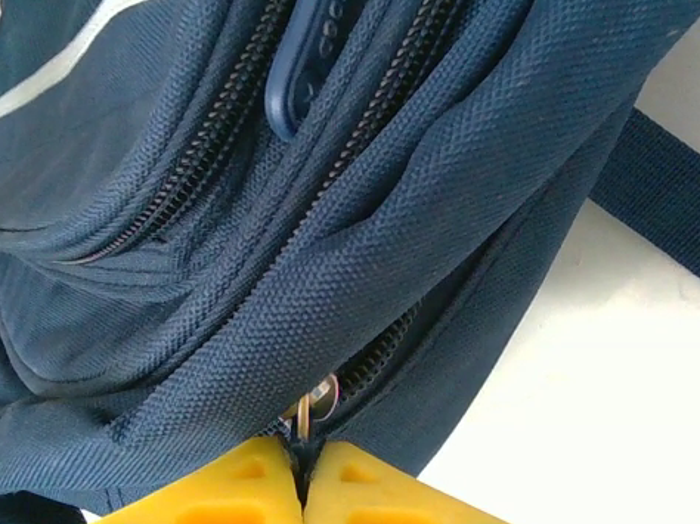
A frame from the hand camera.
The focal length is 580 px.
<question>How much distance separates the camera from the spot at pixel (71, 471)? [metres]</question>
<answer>~0.095m</answer>
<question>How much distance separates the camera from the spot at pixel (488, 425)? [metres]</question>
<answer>~0.186m</answer>
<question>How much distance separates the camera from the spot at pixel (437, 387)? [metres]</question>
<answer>~0.123m</answer>
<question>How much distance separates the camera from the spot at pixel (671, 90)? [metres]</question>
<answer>~0.170m</answer>
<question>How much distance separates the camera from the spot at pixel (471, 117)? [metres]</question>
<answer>~0.078m</answer>
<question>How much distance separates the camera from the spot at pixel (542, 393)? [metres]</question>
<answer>~0.180m</answer>
